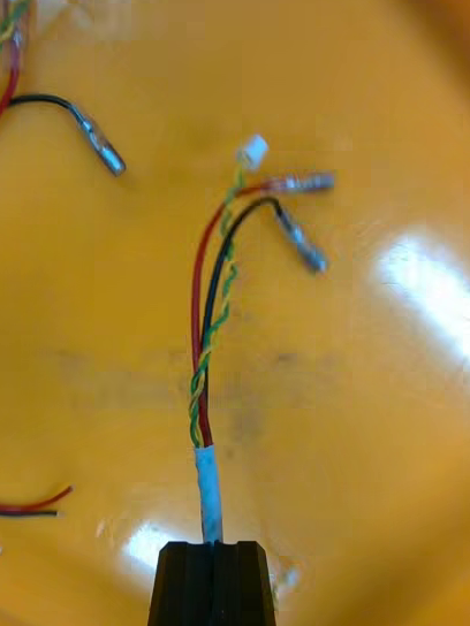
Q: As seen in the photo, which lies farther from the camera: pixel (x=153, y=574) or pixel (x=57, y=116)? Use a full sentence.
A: Seen from the camera, of pixel (x=153, y=574) and pixel (x=57, y=116) the further one is pixel (x=153, y=574).
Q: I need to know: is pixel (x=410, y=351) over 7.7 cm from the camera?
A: yes
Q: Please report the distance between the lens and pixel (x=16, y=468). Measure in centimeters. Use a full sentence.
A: The scene depth at pixel (x=16, y=468) is 15.7 cm.
